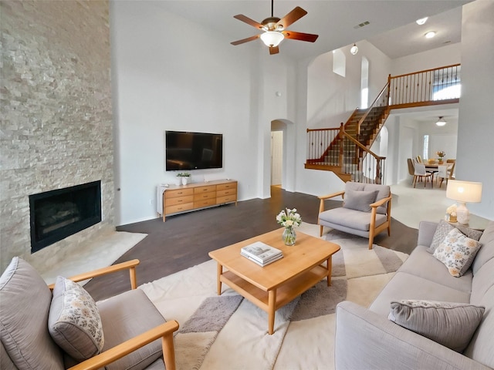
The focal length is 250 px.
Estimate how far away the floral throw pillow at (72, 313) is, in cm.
116.9
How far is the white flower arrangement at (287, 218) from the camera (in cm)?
261.1
